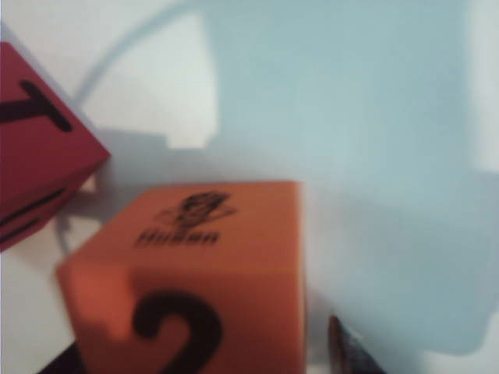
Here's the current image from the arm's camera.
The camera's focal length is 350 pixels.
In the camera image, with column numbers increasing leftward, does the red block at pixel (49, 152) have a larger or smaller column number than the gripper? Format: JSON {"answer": "larger"}
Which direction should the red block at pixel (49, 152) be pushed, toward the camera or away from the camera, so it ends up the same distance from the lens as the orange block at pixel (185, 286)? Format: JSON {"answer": "toward the camera"}
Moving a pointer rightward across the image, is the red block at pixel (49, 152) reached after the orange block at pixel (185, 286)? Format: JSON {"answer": "no"}
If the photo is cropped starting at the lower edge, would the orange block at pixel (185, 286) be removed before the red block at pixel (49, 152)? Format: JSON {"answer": "yes"}
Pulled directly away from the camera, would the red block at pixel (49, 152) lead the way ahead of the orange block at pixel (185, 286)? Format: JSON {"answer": "yes"}
